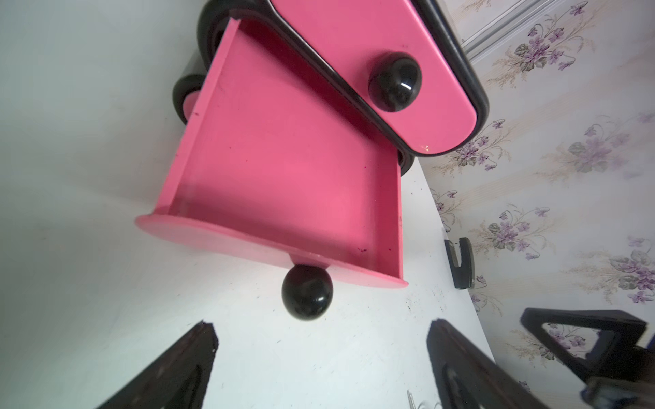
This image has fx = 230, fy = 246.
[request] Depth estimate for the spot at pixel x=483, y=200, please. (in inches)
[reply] 23.0
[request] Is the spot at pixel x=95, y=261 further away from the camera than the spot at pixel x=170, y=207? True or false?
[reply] True
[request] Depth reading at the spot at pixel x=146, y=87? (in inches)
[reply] 7.4
